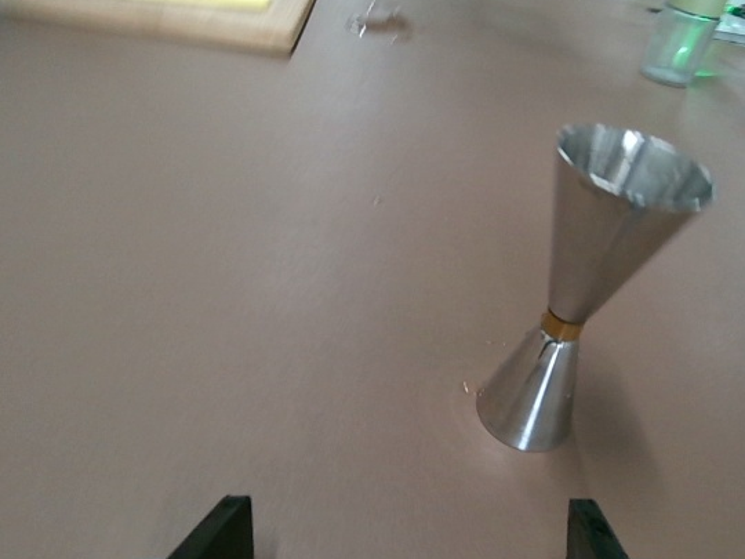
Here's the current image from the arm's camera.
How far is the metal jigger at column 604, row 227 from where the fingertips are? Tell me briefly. 10.4 cm from the fingertips.
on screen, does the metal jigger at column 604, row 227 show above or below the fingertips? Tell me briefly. In the frame, the metal jigger at column 604, row 227 is above the fingertips.
